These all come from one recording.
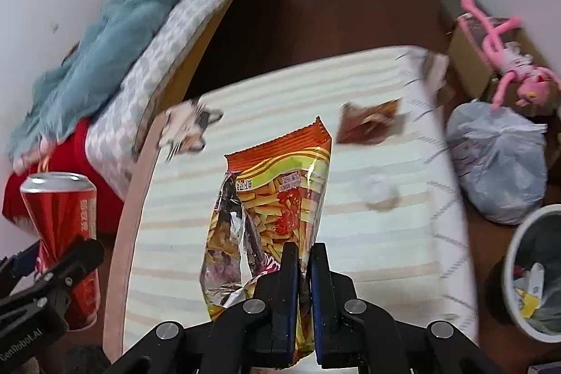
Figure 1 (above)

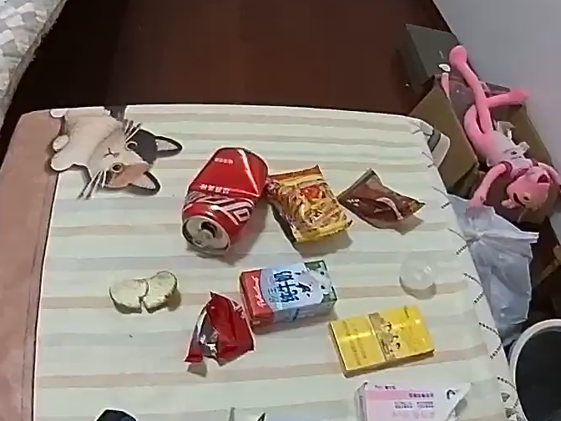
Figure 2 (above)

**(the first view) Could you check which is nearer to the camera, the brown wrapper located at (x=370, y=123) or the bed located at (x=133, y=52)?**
The brown wrapper

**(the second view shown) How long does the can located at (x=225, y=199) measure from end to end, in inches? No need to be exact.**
5 inches

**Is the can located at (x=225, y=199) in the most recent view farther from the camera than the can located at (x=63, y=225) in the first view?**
Yes

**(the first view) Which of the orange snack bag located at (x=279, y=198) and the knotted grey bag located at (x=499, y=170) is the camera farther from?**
The knotted grey bag

